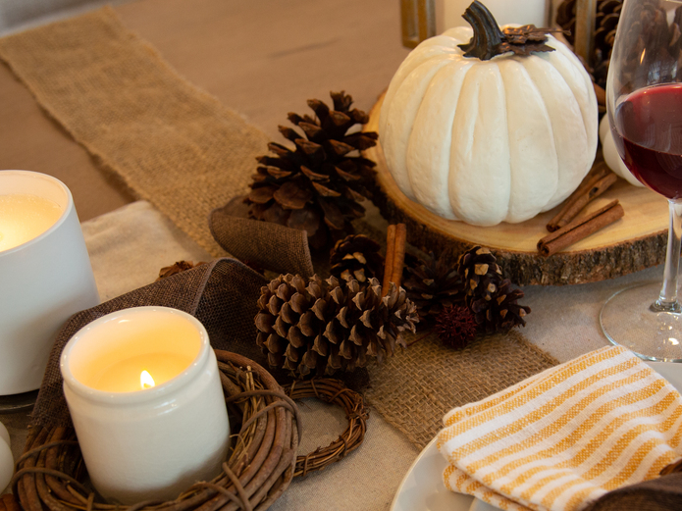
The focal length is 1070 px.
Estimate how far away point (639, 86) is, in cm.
65.9
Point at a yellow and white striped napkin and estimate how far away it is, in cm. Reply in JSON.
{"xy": [565, 436], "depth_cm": 60.2}
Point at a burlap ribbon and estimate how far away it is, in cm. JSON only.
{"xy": [176, 291], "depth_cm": 70.0}
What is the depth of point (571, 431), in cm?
60.3
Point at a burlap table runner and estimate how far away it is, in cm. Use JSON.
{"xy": [211, 175], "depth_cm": 95.6}
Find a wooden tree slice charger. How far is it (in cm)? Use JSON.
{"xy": [594, 249], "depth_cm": 76.9}
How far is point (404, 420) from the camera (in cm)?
68.5
